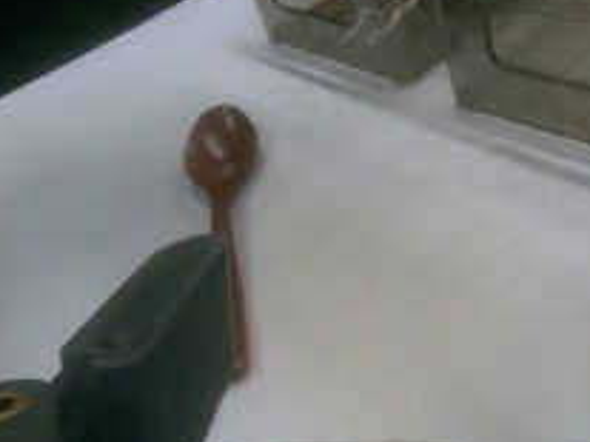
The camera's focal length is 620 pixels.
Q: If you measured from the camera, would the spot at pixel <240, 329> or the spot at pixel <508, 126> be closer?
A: the spot at pixel <240, 329>
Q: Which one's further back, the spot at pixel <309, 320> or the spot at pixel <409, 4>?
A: the spot at pixel <409, 4>
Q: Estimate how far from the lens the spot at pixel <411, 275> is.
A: 9.6 in
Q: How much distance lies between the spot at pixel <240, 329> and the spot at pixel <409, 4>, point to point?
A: 7.5 in
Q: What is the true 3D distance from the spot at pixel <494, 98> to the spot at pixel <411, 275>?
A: 4.1 in
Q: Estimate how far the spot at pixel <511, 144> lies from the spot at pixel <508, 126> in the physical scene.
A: 0.5 in
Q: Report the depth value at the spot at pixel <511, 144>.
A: 11.1 in
